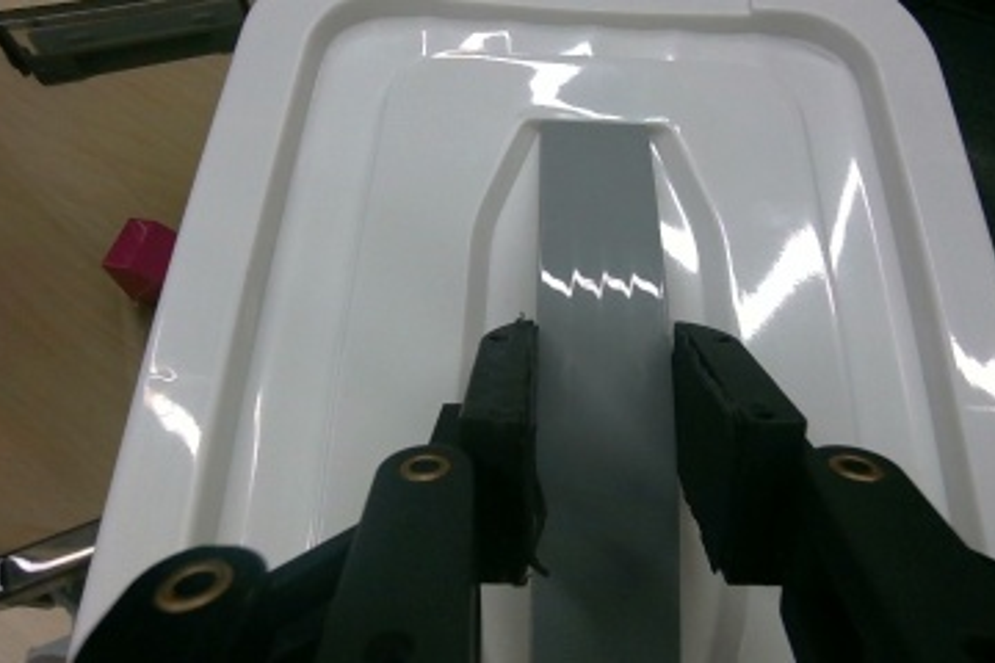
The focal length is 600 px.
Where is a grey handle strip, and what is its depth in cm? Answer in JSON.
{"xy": [595, 302], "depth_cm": 11.3}
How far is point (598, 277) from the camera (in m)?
0.116
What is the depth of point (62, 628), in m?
0.250
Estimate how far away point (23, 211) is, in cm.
35.5
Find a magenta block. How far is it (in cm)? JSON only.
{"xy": [139, 258], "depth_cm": 29.8}
